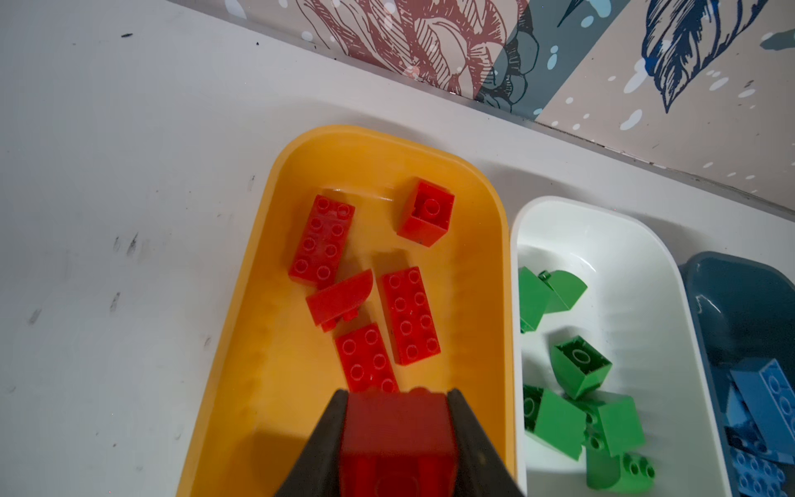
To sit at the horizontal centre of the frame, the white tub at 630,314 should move left.
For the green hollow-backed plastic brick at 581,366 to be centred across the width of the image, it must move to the left.
